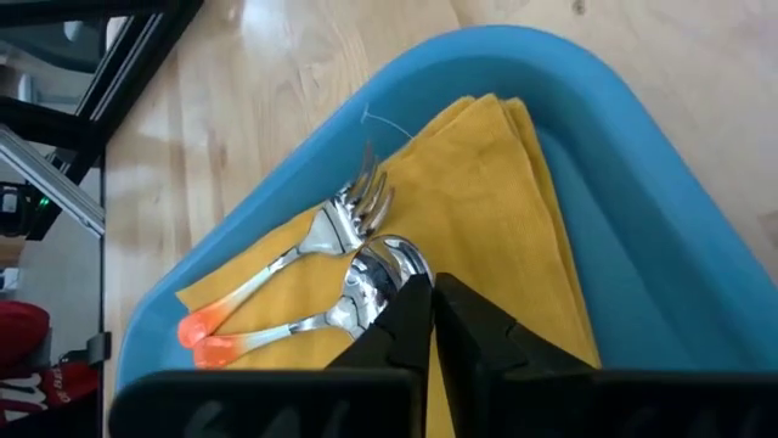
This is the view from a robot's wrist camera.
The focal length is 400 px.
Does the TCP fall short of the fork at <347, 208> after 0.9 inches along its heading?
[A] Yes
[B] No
[A]
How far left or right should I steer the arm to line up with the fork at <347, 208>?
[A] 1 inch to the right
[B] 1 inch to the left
[B]
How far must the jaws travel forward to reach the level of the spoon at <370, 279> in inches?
1 inch
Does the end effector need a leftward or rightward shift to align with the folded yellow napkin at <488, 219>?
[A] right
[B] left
[A]
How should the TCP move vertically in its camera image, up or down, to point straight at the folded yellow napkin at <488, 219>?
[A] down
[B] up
[B]
